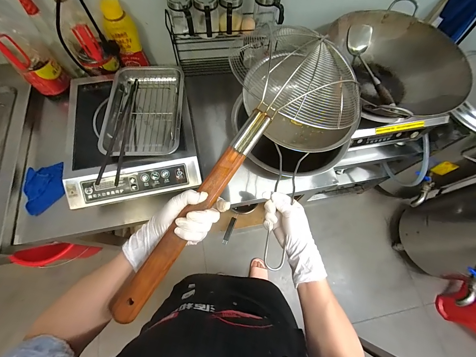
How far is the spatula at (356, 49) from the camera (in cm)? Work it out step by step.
Opposite edges: (359, 24), (384, 104)
Physical span ≈ 29.2 cm
Apparent span = √((384 - 359)² + (104 - 24)²) = 84 px
Focal length ≈ 220 px
Distance from the camera = focal length · physical span / apparent span = 220 · 29.2 / 84 = 76.5 cm
